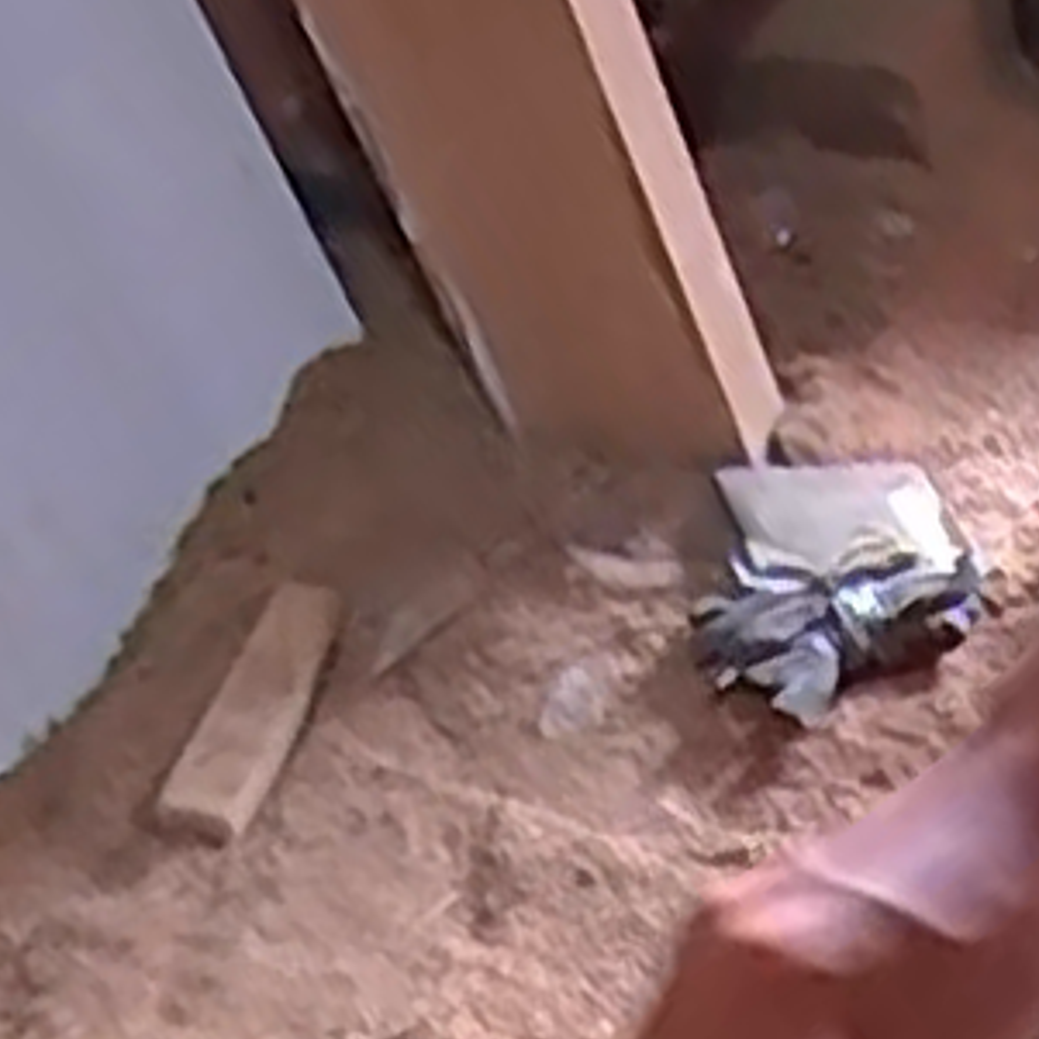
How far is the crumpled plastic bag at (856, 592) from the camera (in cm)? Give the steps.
Opposite edges: (692, 609), (984, 607)
Physical size ≈ 12.6 cm
Apparent size = √((984 - 692)² + (609 - 607)²) = 292 px
Focal length ≈ 2150 px
Distance = focal length × physical size / apparent size = 2150 × 12.6 / 292 = 92.8 cm
